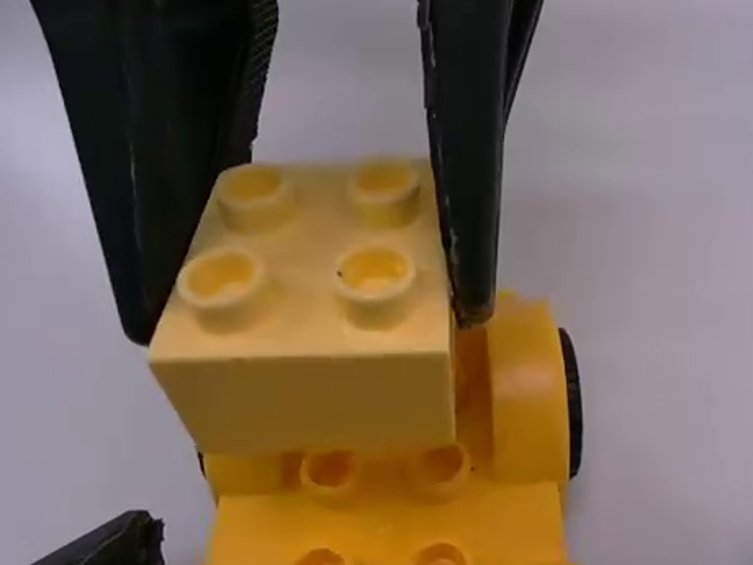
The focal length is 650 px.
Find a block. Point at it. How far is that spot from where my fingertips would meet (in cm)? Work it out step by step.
Where the fingertips would meet: at (468, 544), depth: about 9.5 cm
Block: at (303, 334), depth: about 6.9 cm
Forward = object depth - fingertip depth = 6.9 - 9.5 = -2.6 cm
Right of the fingertips: about -1.8 cm
Down from the fingertips: about -3.2 cm
Total distance = sqrt(forward^2 + right^2 + down^2) = sqrt((-2.6)^2 + (-1.8)^2 + (-3.2)^2) = 4.5 cm
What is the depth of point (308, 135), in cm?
20.2
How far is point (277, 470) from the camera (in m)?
0.09
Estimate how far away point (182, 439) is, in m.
0.13
